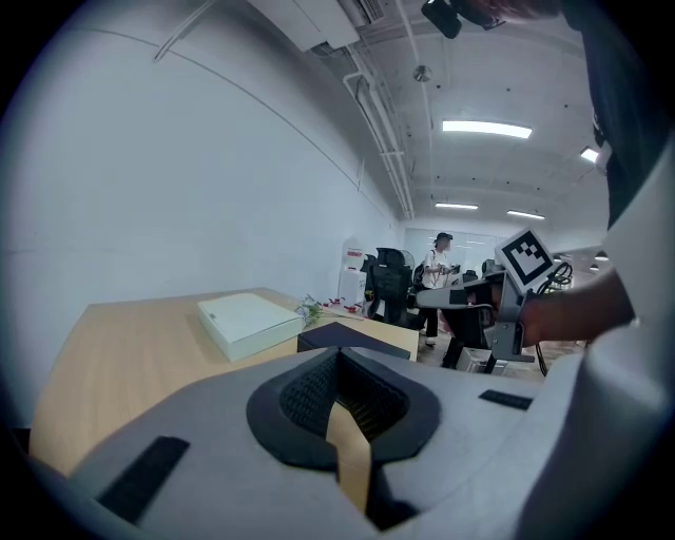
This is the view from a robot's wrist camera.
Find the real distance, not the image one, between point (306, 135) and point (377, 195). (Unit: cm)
~216.2 centimeters

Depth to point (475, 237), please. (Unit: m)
Roughly 3.846 meters.

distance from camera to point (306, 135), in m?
Around 1.267 meters.

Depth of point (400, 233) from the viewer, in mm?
Depth: 5070 millimeters.

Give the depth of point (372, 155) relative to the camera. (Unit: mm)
Maybe 2722 millimeters.

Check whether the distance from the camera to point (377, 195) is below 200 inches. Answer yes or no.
yes

